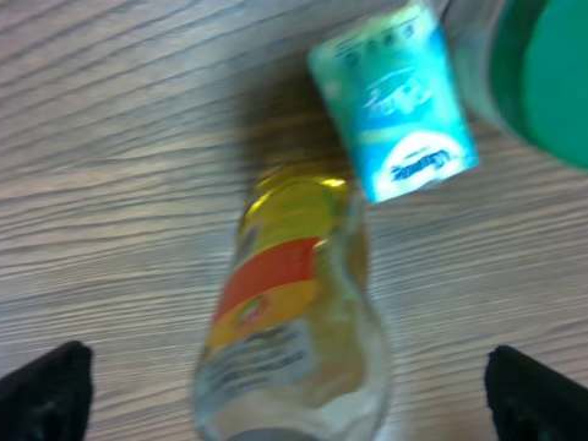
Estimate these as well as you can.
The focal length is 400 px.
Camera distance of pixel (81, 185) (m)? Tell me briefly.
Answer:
Pixel (81, 185) sits 0.214 m from the camera.
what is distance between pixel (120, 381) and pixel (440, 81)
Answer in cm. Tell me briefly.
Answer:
distance from pixel (120, 381) to pixel (440, 81) is roughly 28.0 cm
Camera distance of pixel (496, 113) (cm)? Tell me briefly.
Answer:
From the lens, pixel (496, 113) is about 12.7 cm away.
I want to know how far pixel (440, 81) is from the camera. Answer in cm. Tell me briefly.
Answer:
Pixel (440, 81) is at a depth of 15.8 cm.
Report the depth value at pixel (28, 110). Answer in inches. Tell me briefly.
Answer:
The distance from the camera to pixel (28, 110) is 7.7 in.
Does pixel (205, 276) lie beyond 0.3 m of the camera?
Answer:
no
